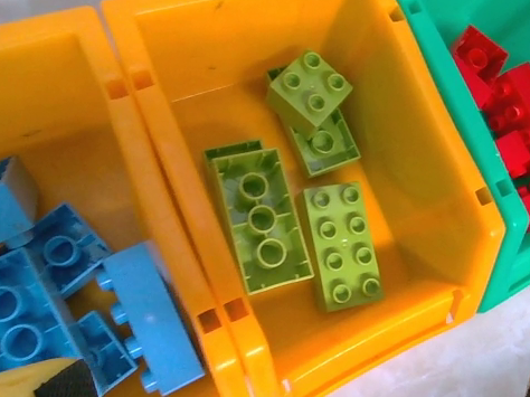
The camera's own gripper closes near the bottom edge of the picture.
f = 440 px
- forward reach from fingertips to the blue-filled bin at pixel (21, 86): 10.7 cm
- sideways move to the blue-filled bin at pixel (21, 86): 11.2 cm left
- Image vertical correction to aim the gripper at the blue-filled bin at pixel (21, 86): Up
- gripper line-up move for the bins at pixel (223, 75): 4.6 cm left, 4.0 cm up
